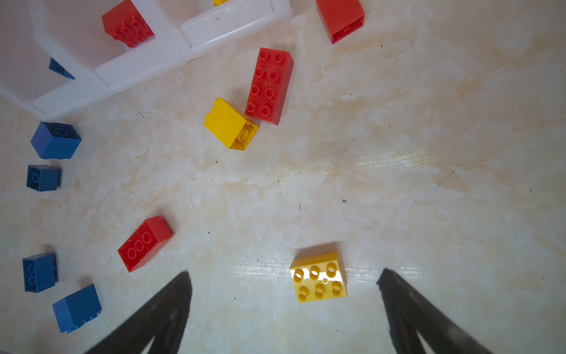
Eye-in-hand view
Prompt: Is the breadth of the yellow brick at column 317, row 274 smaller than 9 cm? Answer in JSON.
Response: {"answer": true}

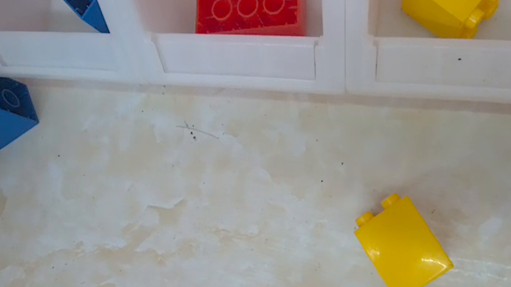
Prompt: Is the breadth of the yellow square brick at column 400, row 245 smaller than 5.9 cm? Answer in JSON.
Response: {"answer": true}

